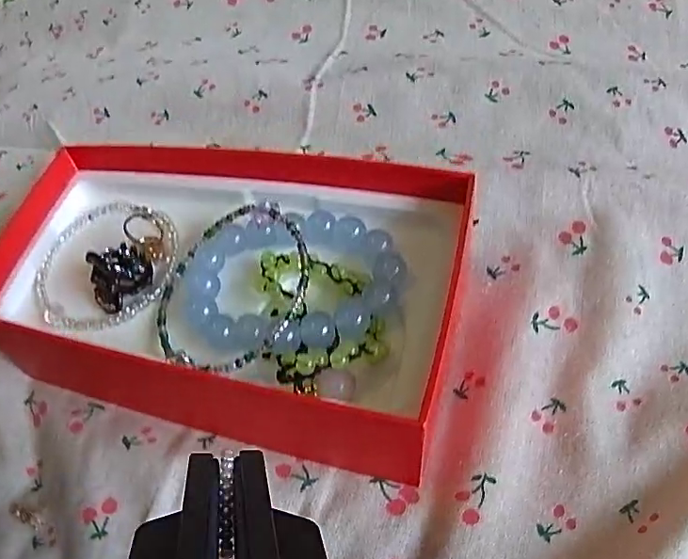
distance from camera to the spot at (236, 294)? I need it in cm. A rough figure will do. Use a full sentence. -> Looking through the camera, the spot at (236, 294) is about 20 centimetres away.
In terms of distance to the camera, which is greater: the spot at (274, 553) or the spot at (416, 269)? Use a full sentence. -> As for the spot at (274, 553) and the spot at (416, 269), the farther away is the spot at (416, 269).
hey which is further back, the spot at (4, 63) or the spot at (152, 154)
Use a full sentence. -> Of the pair the spot at (4, 63) and the spot at (152, 154), the one farther out is the spot at (4, 63).
